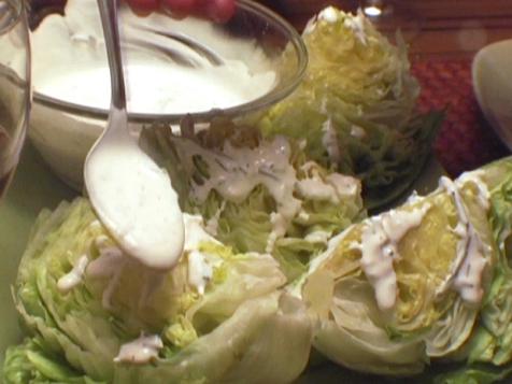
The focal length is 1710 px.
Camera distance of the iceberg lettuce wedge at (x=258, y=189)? It's roughly 85.8 centimeters from the lens.
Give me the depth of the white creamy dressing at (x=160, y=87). That's 98.4 centimeters.
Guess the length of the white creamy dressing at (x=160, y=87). Roughly 13.8 centimeters at its longest.
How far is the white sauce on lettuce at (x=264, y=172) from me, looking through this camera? Maybe 86.0 centimeters.
